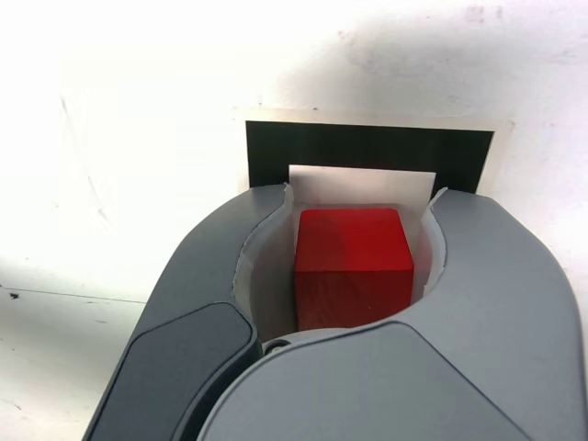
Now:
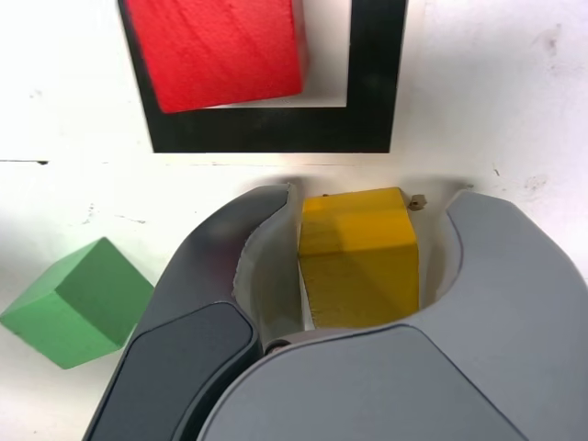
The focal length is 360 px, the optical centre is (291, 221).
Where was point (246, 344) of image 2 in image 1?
on the gripper
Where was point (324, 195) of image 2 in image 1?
hidden
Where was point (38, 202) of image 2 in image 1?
hidden
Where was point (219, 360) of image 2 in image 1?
on the gripper
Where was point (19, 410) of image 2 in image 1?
out of view
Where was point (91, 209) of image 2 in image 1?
hidden
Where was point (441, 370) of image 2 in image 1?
on the gripper
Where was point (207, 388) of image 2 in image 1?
on the gripper
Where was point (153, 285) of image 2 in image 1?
hidden
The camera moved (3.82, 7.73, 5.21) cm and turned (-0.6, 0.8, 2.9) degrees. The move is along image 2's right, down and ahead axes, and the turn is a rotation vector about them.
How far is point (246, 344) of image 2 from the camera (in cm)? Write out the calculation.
Match in image 1: it moves with the camera, so can't triangulate
Depth by eye ≈ 6.6 cm
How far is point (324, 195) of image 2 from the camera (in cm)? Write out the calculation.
Match in image 1: hidden, so can't triangulate
Depth by eye ≈ 15.3 cm
